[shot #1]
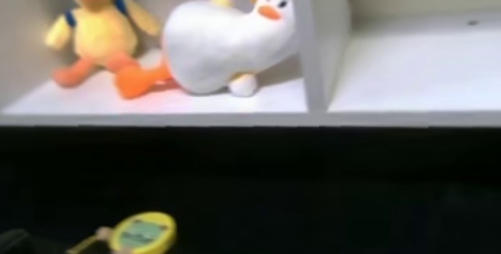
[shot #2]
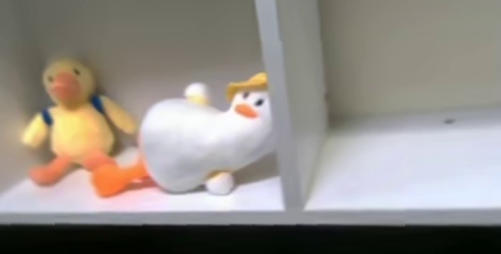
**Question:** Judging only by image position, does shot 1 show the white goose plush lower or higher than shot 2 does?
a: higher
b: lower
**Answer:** a: higher

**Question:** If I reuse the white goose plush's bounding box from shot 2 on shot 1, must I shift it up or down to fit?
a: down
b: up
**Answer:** b: up

